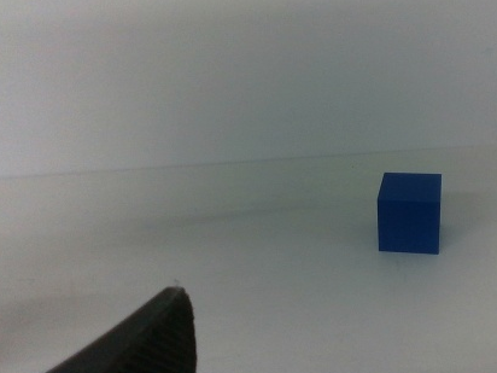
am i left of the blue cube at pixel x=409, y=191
Yes
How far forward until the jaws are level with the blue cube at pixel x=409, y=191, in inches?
12.7 in or so.
